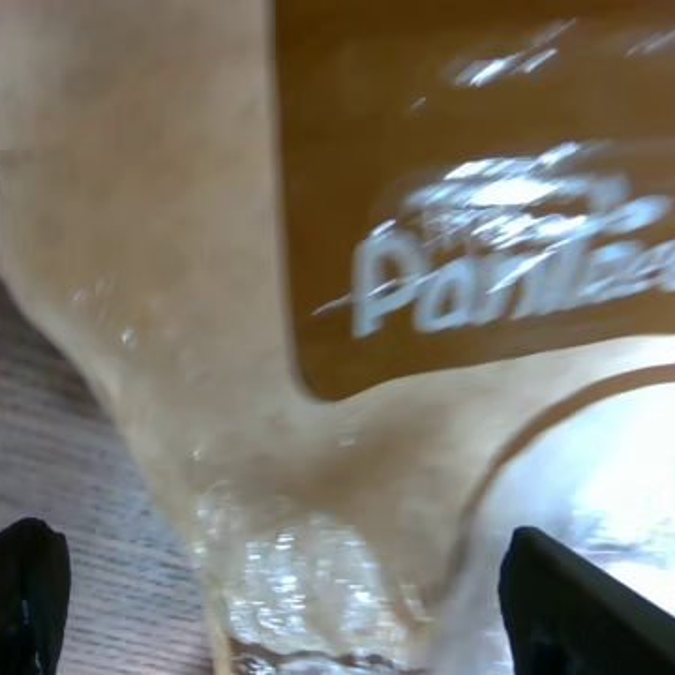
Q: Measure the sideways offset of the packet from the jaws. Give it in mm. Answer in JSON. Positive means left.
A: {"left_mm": -31}
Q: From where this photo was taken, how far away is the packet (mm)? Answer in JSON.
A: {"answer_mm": 90}
